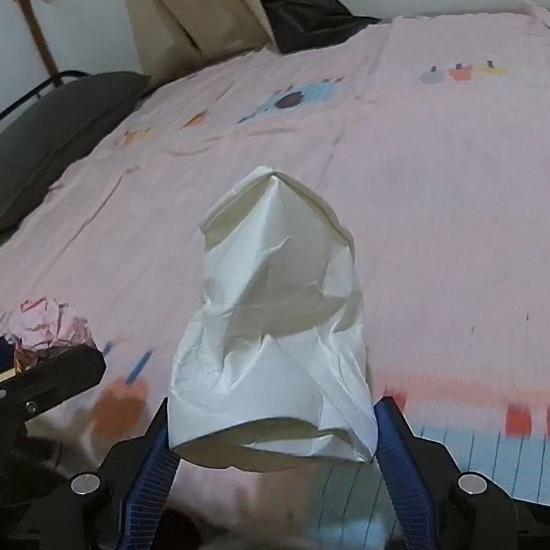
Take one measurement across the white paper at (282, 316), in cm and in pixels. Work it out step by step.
True span ≈ 5.5 cm
Edges: (188, 325), (362, 310)
Span in the image = √((362 - 188)² + (325 - 310)²) = 175 px
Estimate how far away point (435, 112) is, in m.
0.337
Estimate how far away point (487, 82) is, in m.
0.350
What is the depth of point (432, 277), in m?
0.217
